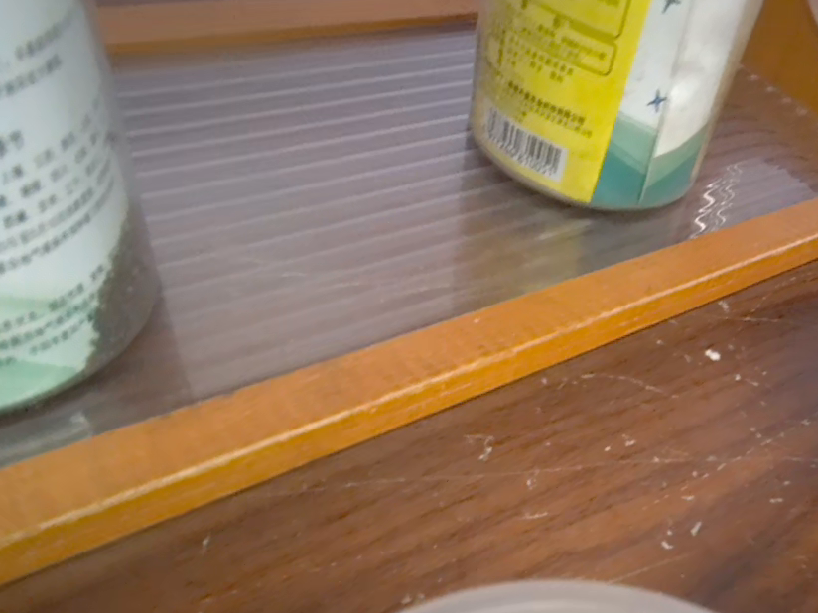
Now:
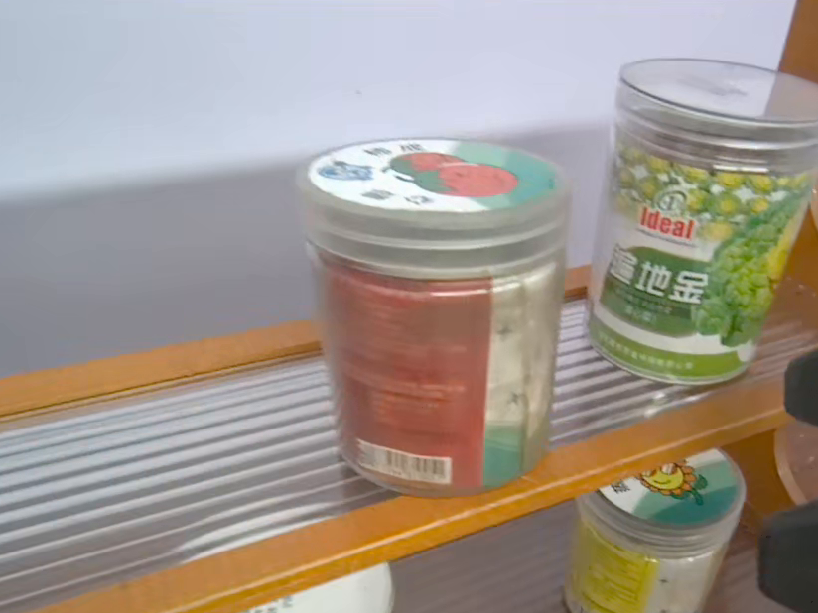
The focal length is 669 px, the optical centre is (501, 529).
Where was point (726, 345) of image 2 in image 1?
out of view
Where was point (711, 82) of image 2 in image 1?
out of view
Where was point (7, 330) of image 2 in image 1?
out of view
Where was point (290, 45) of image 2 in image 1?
out of view
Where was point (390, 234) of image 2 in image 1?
out of view
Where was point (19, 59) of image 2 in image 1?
out of view
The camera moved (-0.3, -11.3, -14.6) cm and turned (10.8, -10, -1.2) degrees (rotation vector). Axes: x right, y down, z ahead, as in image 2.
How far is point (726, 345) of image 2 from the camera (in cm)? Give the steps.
Match in image 1: out of view, so can't triangulate
Estimated depth ≈ 28.4 cm
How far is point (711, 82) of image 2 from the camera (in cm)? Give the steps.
Match in image 1: out of view, so can't triangulate
Estimated depth ≈ 26.2 cm
